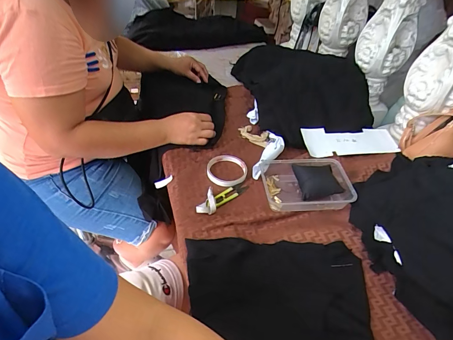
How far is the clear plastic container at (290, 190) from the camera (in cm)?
61.3
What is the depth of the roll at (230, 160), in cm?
64.1
